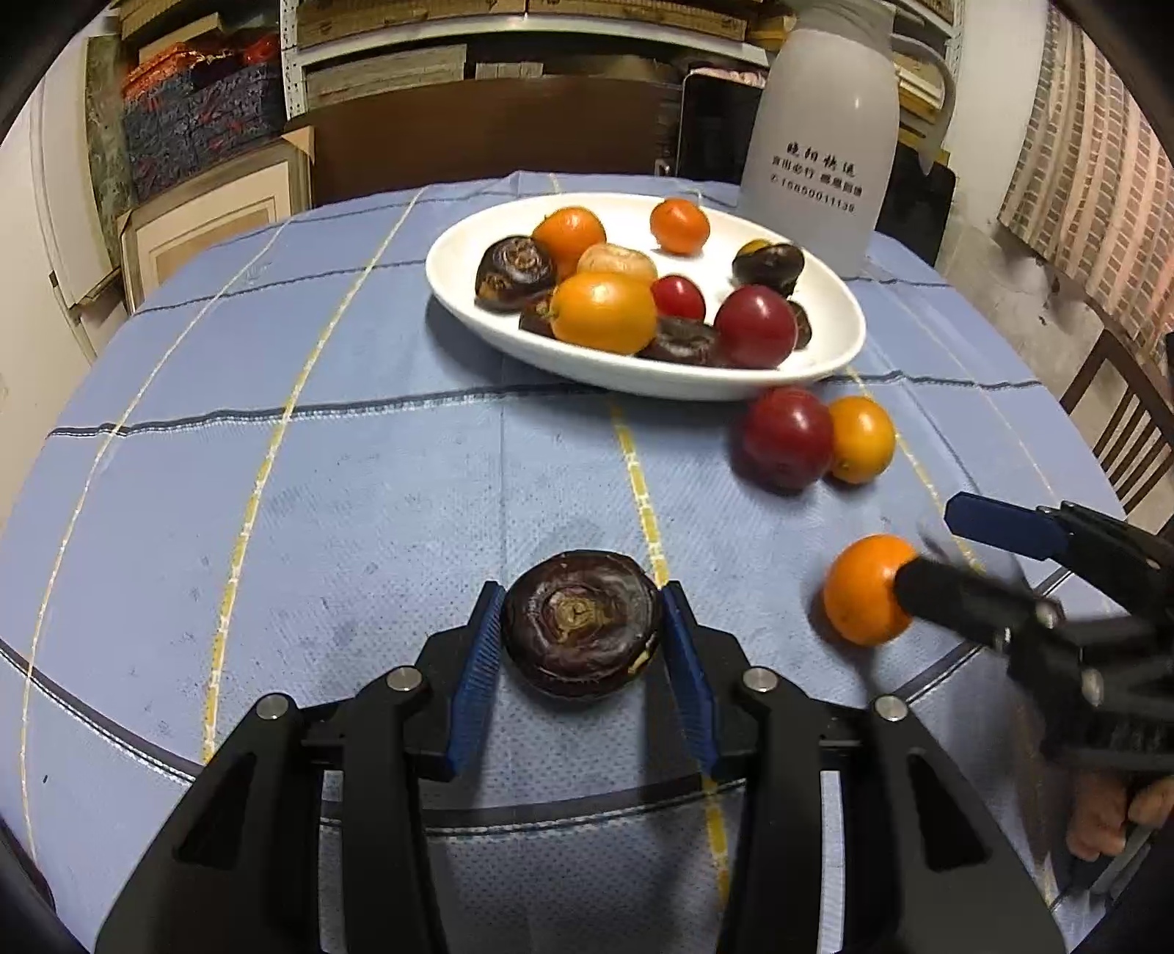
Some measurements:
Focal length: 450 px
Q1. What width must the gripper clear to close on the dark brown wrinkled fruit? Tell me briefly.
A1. About 0.041m.

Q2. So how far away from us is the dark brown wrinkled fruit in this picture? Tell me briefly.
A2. Looks like 0.105m.

